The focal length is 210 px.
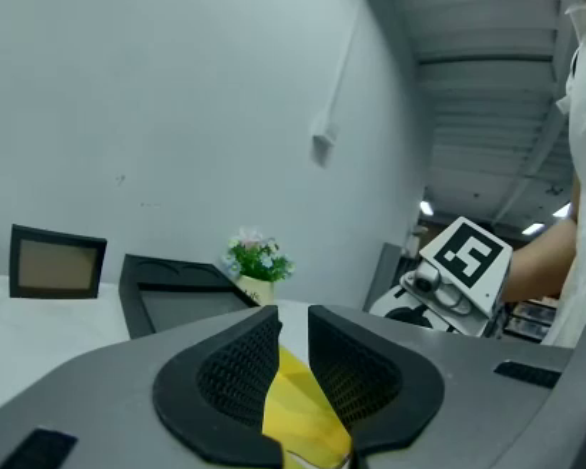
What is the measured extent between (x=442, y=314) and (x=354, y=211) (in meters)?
0.881

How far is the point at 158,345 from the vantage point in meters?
0.073

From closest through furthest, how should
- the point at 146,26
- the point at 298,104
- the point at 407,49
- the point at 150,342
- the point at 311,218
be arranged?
the point at 150,342 → the point at 146,26 → the point at 298,104 → the point at 311,218 → the point at 407,49

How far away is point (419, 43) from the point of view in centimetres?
113.8

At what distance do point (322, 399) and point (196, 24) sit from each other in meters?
0.756

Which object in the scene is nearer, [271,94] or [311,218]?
[271,94]

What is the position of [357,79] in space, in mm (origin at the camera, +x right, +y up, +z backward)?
(293, 681, -785)

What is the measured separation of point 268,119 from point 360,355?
1.978 feet

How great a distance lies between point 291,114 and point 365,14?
2.635ft

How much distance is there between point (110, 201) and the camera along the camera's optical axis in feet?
1.115

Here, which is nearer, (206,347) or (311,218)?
(206,347)

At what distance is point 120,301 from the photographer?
0.342m

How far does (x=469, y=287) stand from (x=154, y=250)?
0.537m

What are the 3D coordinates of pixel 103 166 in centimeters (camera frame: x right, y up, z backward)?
(-35.8, 11.7, -31.1)

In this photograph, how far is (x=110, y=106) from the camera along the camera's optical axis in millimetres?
282

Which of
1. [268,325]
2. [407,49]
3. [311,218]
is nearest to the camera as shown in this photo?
[268,325]

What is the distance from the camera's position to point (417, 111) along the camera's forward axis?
4.847 feet

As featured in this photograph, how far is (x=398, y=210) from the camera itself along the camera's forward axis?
157.5 cm

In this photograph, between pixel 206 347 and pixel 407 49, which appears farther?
pixel 407 49

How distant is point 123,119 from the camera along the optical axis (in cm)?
30.7

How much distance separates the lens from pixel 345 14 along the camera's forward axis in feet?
2.029

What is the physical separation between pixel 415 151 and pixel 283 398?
1.940m

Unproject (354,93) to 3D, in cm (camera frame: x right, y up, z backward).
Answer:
(27.2, 60.4, -79.2)
